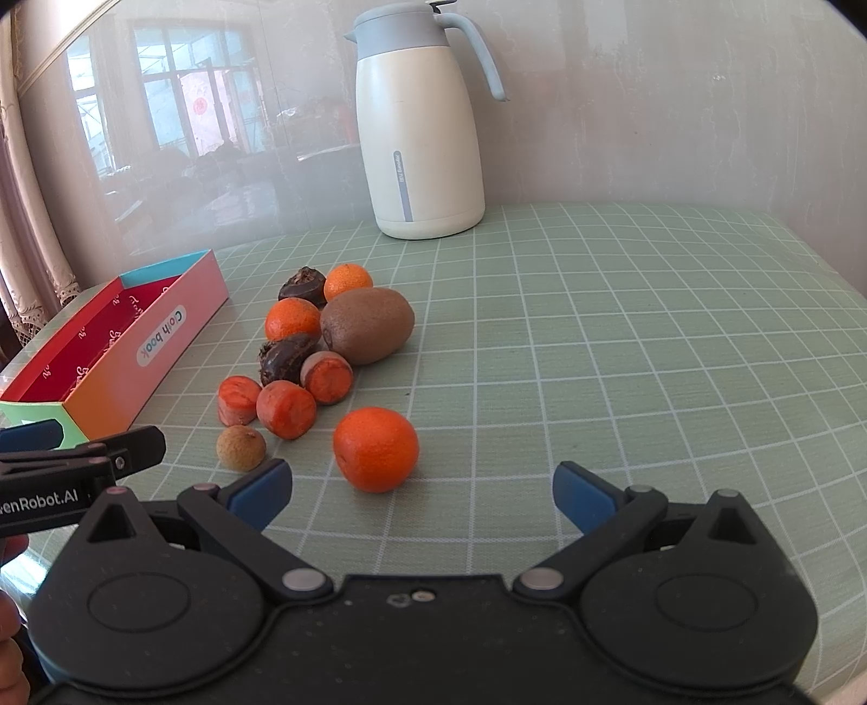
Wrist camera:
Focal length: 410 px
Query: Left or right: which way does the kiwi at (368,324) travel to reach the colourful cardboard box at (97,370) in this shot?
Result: left
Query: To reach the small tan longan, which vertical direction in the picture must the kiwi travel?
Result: down
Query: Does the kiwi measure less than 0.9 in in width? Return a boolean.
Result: False
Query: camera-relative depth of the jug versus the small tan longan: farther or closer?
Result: farther
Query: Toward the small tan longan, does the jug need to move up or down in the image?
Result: down
